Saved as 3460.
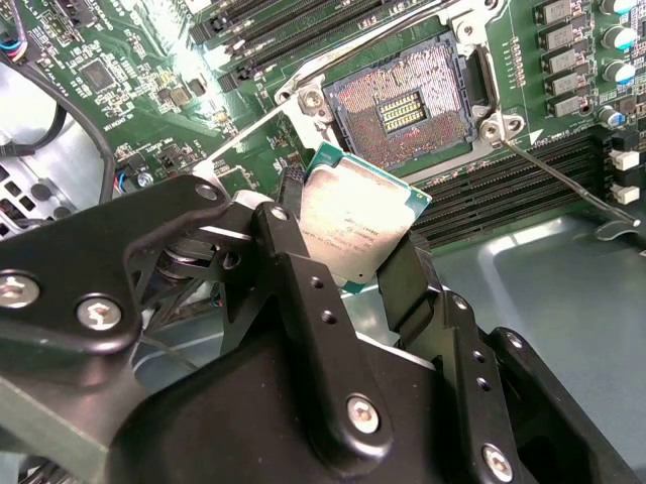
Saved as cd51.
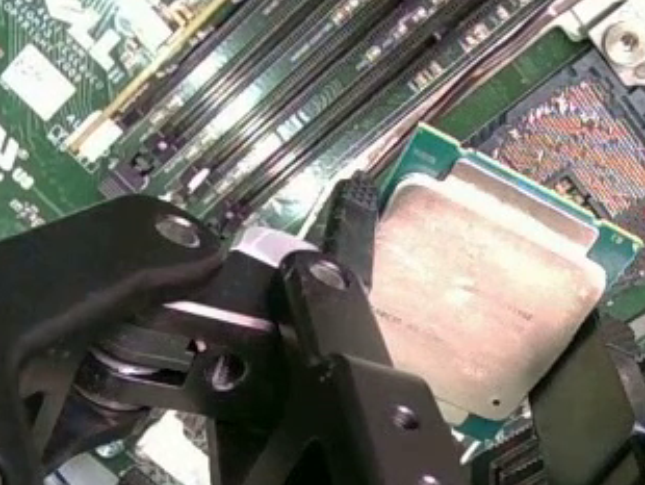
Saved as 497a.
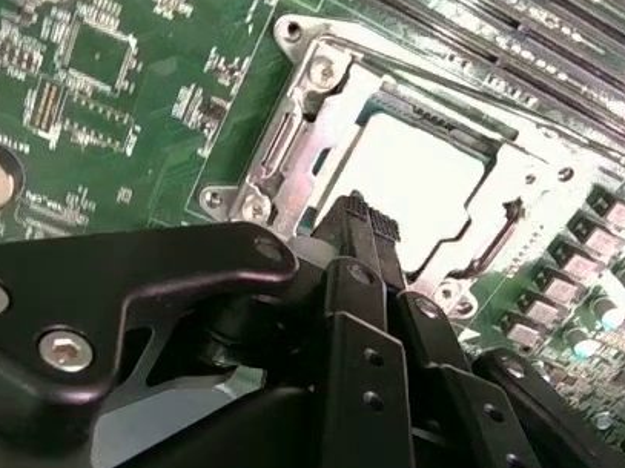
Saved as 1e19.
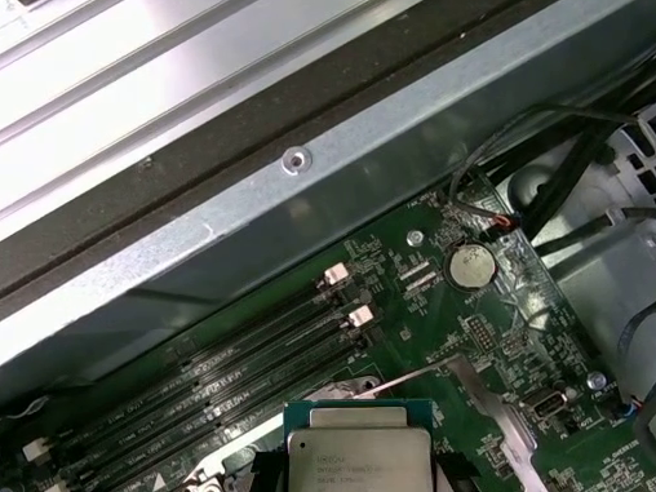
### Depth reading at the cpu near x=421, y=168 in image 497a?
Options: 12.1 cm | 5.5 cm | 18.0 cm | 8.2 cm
18.0 cm

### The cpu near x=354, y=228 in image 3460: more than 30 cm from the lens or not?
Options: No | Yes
No

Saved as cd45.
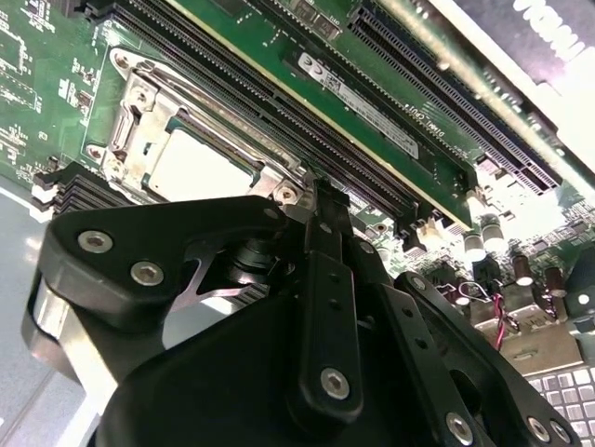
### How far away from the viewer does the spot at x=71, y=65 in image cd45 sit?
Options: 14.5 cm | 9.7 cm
14.5 cm

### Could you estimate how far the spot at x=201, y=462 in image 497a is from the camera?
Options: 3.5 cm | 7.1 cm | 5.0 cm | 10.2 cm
7.1 cm

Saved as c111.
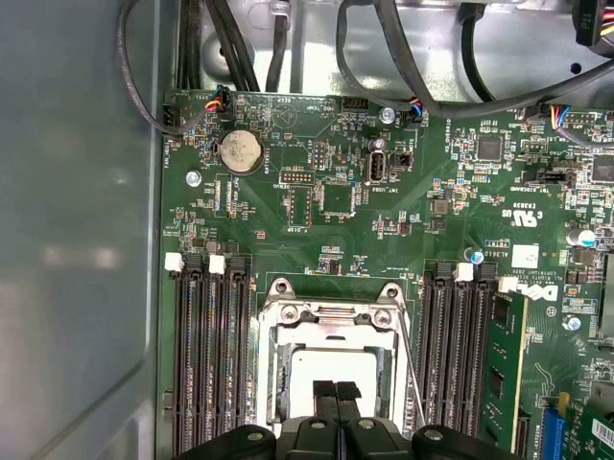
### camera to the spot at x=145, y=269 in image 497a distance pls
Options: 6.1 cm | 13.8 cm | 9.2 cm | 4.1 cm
9.2 cm

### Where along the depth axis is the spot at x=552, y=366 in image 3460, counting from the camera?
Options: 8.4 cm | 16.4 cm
16.4 cm

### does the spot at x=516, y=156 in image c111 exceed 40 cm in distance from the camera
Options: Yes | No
No

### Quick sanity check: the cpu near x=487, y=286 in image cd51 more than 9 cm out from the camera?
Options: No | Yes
Yes

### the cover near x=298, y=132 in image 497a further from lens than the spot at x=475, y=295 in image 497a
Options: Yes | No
No

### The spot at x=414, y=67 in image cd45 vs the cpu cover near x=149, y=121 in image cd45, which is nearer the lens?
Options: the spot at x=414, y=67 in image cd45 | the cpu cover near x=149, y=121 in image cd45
the spot at x=414, y=67 in image cd45

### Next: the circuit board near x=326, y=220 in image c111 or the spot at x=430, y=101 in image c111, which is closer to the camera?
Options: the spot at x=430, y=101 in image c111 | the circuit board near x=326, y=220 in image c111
the spot at x=430, y=101 in image c111

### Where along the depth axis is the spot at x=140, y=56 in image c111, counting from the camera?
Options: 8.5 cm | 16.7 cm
16.7 cm

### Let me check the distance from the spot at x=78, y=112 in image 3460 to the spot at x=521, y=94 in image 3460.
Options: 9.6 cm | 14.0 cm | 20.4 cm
20.4 cm

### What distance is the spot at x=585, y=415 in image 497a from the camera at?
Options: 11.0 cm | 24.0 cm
24.0 cm

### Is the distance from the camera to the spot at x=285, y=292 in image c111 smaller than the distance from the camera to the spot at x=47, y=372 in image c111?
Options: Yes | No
No

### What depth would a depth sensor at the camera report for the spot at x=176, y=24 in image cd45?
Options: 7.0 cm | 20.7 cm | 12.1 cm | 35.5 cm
12.1 cm

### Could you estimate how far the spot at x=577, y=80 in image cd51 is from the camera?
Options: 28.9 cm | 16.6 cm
16.6 cm

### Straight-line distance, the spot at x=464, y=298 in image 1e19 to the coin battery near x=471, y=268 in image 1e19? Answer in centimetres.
1.5 cm.

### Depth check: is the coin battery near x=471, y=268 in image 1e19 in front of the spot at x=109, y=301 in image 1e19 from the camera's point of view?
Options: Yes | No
No

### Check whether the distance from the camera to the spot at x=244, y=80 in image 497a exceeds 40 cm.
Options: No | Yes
No

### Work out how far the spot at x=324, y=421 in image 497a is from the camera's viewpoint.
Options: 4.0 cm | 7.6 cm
7.6 cm

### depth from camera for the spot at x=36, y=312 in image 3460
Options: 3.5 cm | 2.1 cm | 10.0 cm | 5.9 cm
5.9 cm

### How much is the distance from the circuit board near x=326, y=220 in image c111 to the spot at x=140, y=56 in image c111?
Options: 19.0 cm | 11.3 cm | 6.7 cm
11.3 cm

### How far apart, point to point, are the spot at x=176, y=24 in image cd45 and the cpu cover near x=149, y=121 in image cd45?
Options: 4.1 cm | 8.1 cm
4.1 cm

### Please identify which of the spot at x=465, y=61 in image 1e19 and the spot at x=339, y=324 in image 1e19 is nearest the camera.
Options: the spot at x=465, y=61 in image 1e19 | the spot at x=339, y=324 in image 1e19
the spot at x=465, y=61 in image 1e19

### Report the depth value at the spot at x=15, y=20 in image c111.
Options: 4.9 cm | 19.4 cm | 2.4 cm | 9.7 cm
9.7 cm

